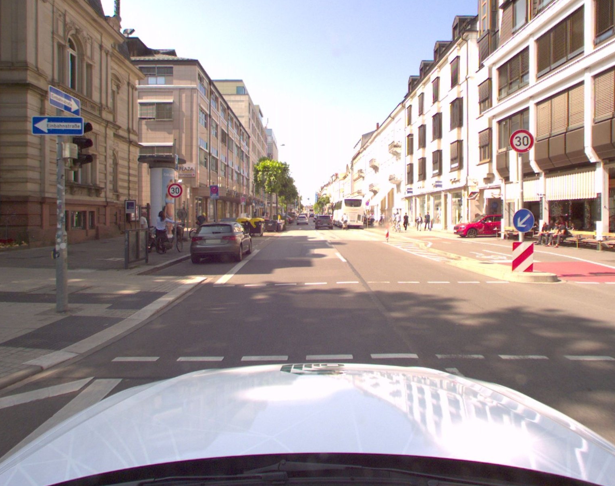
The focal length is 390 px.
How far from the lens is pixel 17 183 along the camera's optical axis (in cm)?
1595

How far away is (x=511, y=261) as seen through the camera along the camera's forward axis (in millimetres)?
10012

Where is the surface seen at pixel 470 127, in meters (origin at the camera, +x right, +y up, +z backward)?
(11.88, 8.39, -28.02)

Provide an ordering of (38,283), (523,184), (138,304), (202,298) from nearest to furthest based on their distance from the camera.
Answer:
(138,304)
(202,298)
(38,283)
(523,184)

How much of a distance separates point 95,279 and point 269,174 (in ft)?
102

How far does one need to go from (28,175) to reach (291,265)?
1225 cm

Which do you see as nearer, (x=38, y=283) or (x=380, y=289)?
(x=380, y=289)

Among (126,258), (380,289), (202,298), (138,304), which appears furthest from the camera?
(126,258)

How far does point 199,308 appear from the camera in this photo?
6.87 meters

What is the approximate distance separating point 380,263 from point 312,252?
14.8ft

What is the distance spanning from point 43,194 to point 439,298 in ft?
55.8

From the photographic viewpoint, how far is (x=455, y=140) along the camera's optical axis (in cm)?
3012

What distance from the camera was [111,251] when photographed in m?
15.6

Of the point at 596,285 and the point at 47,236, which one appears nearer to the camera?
the point at 596,285

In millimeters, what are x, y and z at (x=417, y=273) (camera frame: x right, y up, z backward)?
(2954, -774, -10572)

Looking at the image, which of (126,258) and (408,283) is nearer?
(408,283)

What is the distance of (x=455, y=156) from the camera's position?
3041 centimetres

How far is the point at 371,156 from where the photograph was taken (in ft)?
228

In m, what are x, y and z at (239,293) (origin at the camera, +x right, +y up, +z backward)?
(-1.39, -1.00, -8.09)

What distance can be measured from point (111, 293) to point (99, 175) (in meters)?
16.5

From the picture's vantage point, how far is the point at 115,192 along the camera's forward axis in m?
26.3

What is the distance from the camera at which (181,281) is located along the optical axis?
9.51 m

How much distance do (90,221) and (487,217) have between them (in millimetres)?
24397
